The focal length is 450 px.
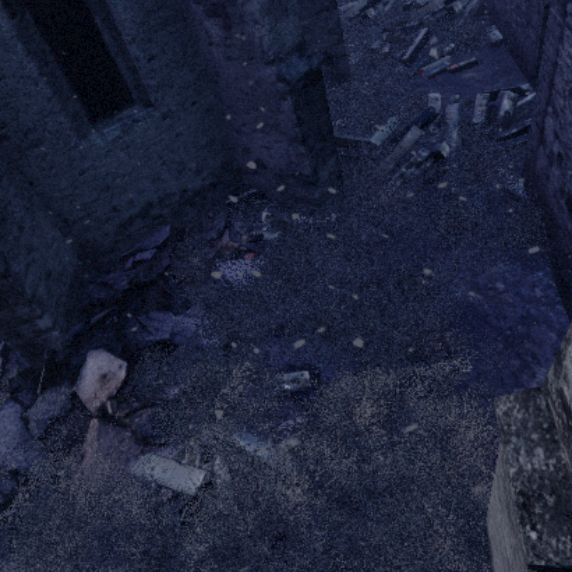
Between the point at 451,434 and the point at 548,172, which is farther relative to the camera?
the point at 548,172

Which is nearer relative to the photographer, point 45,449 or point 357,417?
point 357,417

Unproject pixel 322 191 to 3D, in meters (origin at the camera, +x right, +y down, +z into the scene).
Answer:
(0.48, -1.30, 5.98)

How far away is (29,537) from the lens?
4.06m

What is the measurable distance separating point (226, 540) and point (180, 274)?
3.07 metres

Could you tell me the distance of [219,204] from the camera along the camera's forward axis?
6.58 m

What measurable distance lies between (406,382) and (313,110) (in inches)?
127

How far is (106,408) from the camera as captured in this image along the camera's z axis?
183 inches

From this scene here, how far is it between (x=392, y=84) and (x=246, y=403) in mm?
6628

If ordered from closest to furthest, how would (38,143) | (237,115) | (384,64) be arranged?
1. (38,143)
2. (237,115)
3. (384,64)

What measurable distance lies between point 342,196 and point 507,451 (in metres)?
4.66

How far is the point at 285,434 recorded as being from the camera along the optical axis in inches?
176

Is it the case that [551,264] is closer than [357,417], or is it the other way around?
[357,417]

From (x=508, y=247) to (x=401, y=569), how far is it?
3.68 m

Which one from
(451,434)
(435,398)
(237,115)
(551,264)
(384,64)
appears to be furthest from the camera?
(384,64)

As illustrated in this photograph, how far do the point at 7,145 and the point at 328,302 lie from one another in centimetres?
398

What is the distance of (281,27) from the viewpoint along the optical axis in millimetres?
4526

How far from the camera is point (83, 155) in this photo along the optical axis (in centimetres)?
509

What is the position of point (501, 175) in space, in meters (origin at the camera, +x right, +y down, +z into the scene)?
(2.83, -1.50, 5.96)

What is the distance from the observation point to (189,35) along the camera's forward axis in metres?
4.89

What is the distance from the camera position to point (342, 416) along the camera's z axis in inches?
168

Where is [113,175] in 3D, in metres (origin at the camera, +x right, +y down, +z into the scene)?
(-2.21, -1.43, 5.43)

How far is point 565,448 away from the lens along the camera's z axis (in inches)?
69.1
